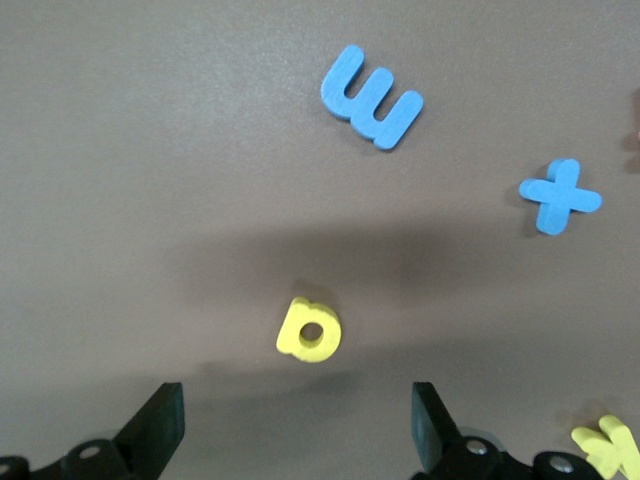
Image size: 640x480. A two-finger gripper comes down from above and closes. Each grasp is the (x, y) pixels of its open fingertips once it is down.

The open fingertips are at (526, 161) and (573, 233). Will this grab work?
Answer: Yes

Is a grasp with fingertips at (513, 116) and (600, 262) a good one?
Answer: Yes

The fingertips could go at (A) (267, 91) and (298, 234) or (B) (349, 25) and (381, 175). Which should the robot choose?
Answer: B

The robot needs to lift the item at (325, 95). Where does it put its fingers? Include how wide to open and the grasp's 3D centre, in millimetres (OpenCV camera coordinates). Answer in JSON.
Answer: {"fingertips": [[332, 152], [404, 49]], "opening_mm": 47, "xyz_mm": [17, -55, 150]}

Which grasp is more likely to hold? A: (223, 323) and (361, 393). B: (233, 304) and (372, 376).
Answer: B

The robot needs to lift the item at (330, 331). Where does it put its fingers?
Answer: [[256, 318], [363, 340]]

